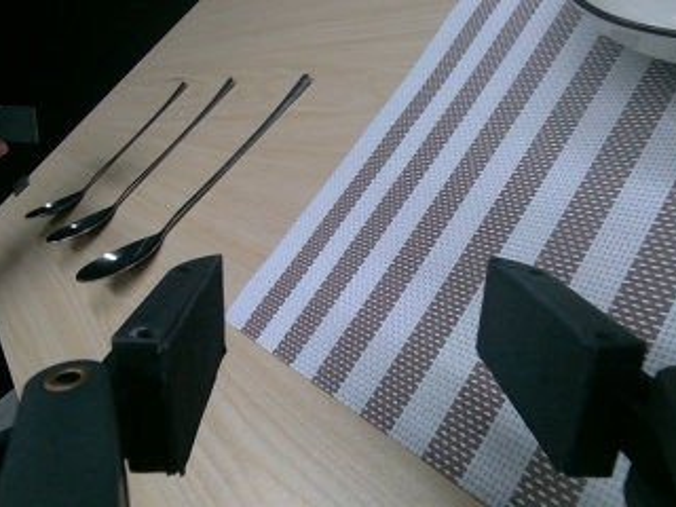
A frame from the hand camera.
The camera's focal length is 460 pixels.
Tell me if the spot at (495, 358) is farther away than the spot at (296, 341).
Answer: No
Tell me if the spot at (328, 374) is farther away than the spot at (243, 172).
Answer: No
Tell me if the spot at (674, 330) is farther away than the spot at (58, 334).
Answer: No
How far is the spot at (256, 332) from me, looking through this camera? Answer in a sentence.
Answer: I'd estimate 17.8 cm.
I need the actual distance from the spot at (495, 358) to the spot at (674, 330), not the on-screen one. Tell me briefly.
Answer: About 4.9 cm.
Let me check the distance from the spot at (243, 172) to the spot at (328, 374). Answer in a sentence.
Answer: It's about 15.0 cm.
